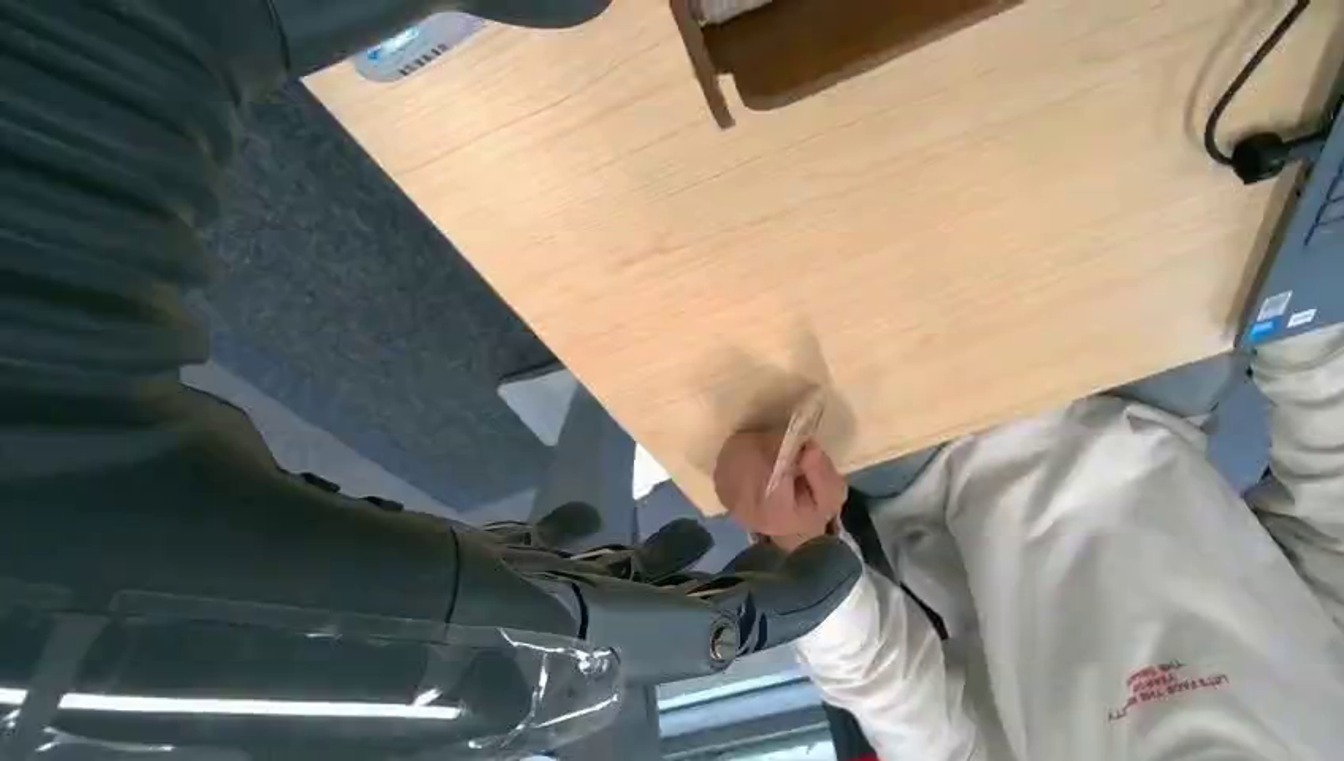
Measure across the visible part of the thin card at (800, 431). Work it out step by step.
Real size ≈ 8.0 cm
Opposite edges: (776, 487), (819, 388)
Apparent size = √((819 − 776)² + (487 − 388)²) = 108 px
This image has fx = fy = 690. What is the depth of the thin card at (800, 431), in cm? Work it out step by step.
Depth = focal length × real size ÷ apparent size = 690 × 8.0 ÷ 108 = 51.1 cm
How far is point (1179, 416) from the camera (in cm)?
87.8
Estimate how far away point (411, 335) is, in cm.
147.8
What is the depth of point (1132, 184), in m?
0.39
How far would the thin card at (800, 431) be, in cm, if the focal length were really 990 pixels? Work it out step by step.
Depth = focal length × real size ÷ apparent size = 990 × 8.0 ÷ 108 = 73.3 cm
